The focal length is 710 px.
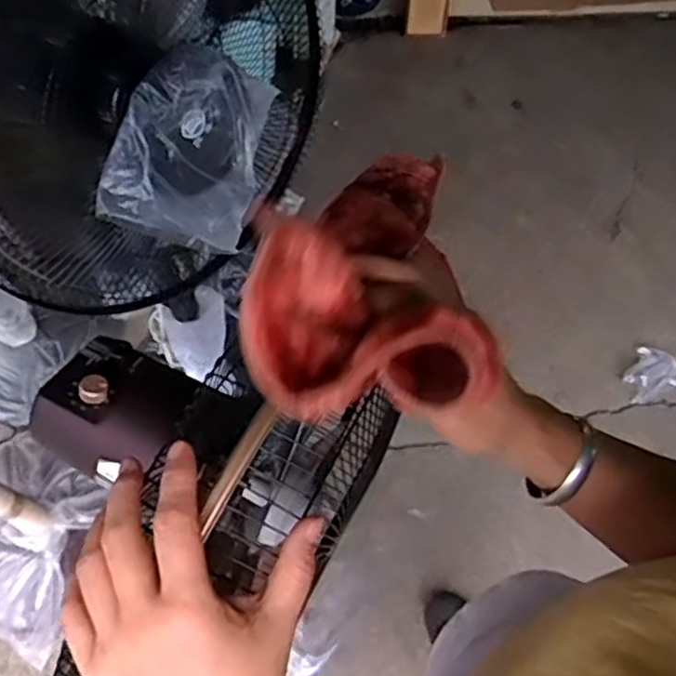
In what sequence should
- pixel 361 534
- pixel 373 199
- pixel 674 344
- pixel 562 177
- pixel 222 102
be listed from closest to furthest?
pixel 373 199
pixel 361 534
pixel 222 102
pixel 674 344
pixel 562 177

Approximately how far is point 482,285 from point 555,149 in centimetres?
46.2

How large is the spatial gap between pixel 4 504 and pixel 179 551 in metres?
1.000

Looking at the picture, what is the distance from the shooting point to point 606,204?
174.4cm

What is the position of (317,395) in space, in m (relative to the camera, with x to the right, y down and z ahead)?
(-0.009, 0.025, 0.310)

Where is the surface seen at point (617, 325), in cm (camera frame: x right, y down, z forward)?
(61.9, -2.8, 158.3)

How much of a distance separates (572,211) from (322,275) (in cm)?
154.2

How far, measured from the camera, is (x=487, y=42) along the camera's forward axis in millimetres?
1893

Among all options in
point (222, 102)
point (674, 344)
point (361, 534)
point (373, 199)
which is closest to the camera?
point (373, 199)

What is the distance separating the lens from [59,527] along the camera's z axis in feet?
4.276

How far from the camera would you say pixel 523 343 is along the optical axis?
5.045ft

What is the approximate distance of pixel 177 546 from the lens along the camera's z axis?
321 millimetres

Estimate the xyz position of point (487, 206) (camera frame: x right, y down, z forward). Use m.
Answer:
(0.379, -0.333, 1.795)

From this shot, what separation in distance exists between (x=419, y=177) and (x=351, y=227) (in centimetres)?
9.4

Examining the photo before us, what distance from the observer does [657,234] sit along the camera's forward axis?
1.718 metres

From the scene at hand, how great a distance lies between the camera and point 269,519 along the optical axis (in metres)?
0.548

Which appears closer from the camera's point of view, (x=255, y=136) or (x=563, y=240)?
(x=255, y=136)

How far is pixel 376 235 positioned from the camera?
0.408 m

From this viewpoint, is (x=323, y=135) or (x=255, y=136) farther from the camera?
(x=323, y=135)

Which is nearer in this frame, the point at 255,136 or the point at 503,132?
the point at 255,136

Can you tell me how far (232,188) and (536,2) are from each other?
2.348 meters

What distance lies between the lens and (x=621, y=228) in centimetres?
171.5

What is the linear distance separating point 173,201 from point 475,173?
132.9 cm
